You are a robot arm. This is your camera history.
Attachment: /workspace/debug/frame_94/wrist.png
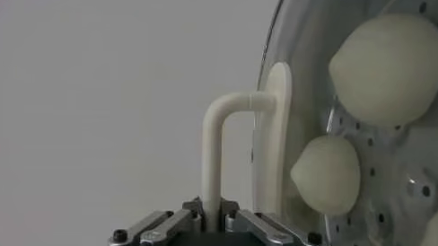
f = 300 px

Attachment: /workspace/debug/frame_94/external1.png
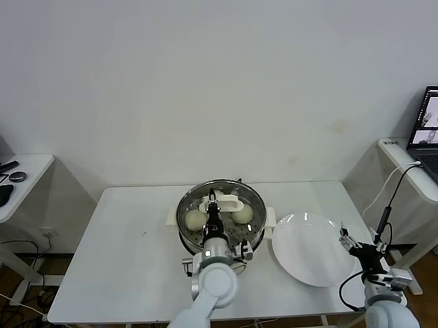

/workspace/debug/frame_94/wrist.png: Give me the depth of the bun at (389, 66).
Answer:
Approximately 173 millimeters.
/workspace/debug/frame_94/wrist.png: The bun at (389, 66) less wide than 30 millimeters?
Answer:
No.
